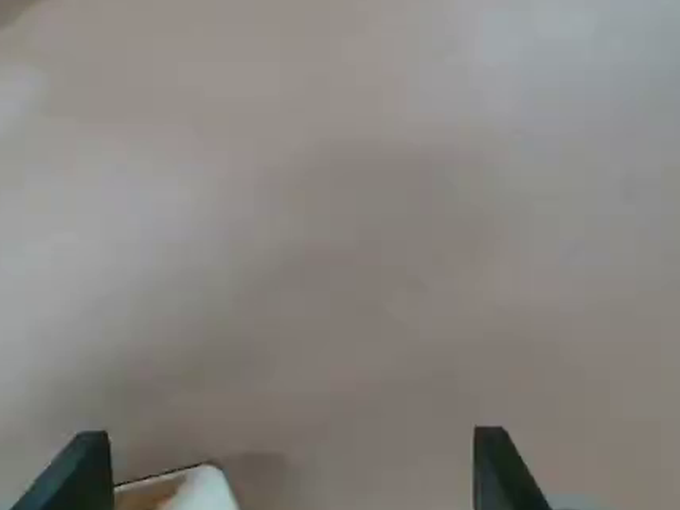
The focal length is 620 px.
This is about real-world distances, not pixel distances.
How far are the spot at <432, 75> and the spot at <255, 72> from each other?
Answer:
153 millimetres
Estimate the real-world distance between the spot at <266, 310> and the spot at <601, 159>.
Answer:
320 millimetres
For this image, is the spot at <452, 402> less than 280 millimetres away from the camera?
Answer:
No
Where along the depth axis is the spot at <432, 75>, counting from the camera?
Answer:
501 millimetres
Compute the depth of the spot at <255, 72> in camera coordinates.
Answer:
525 millimetres
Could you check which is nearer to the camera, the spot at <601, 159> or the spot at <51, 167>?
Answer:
The spot at <601, 159>
